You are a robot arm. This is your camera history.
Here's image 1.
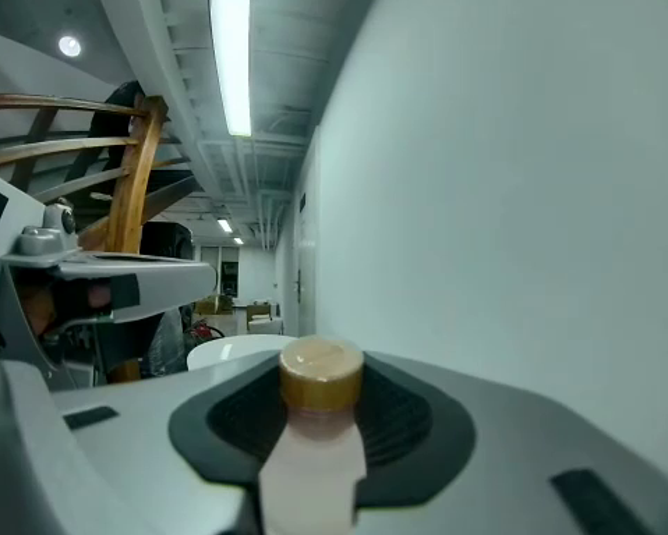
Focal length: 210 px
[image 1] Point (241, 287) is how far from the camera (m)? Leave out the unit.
3.140

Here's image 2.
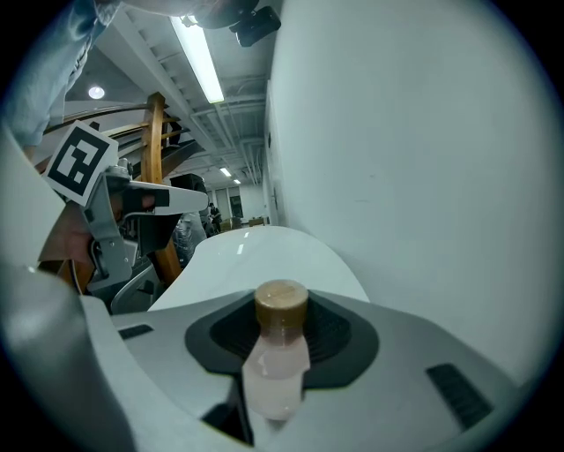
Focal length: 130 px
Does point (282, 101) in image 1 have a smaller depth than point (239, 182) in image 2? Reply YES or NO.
YES.

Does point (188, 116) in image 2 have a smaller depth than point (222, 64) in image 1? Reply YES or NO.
NO.

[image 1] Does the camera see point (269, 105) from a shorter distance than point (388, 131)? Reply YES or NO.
NO.

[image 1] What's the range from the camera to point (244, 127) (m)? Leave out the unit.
0.981

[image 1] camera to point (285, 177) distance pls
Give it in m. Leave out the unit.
1.886

